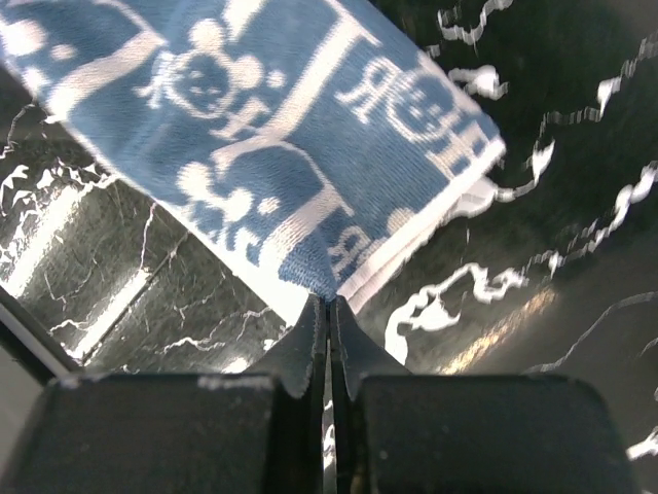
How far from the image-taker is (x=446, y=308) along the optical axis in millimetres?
197

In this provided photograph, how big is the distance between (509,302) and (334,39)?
0.137 meters

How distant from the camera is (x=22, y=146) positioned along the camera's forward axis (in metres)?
0.234

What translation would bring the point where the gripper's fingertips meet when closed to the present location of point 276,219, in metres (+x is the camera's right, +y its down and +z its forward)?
(-0.018, -0.031, -0.007)

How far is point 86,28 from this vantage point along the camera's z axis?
0.156 metres

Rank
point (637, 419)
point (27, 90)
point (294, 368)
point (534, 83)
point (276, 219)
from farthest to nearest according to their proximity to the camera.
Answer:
point (27, 90), point (637, 419), point (534, 83), point (276, 219), point (294, 368)

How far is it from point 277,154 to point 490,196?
0.096m

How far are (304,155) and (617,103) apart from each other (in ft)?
0.415

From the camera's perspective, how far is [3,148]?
23.8 centimetres

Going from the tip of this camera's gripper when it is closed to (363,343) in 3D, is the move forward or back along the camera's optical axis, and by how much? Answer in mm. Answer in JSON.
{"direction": "back", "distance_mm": 52}

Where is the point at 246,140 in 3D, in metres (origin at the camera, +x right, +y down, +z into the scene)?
(-0.033, -0.042, 0.154)

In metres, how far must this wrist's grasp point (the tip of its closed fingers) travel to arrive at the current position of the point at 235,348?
0.106

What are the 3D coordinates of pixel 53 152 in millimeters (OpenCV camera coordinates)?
(-161, -57, 230)

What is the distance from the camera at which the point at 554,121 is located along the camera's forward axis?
16.6cm

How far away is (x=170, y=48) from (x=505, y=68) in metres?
0.136

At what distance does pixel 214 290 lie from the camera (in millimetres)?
227

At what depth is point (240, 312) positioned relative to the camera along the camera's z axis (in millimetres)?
226

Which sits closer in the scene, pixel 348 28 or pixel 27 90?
pixel 348 28

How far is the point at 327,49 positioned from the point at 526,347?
0.160 meters

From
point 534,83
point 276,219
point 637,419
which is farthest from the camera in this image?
point 637,419

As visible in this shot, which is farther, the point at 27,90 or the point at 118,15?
the point at 27,90

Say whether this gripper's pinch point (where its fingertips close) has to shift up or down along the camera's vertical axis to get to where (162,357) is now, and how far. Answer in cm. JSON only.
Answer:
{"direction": "down", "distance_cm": 4.6}

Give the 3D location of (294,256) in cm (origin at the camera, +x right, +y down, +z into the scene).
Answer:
(-1.3, 0.2, 13.8)

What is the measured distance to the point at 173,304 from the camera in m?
0.236

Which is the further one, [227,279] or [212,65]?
[227,279]

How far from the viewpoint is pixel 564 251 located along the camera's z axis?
177 millimetres

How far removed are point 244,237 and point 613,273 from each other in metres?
0.158
